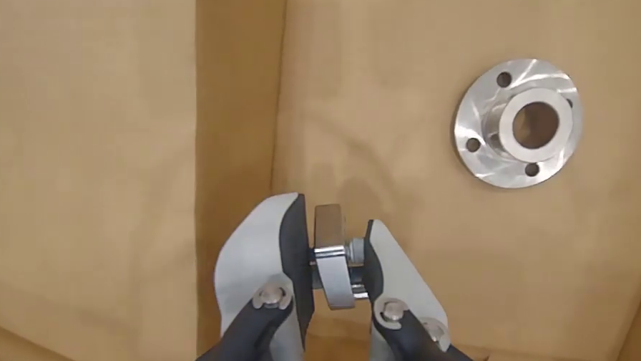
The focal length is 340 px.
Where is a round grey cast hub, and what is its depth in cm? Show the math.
Location: (517, 129)
Endpoints: (517, 59), (517, 187)
Size in pixels = 187 - 59 = 128 px
Real size ≈ 5.7 cm
Distance from the camera = focal length * real size / size in pixels = 340 * 5.7 / 128 = 15.1 cm
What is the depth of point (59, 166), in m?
0.13
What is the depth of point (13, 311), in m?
0.16
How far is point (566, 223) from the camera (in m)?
0.16
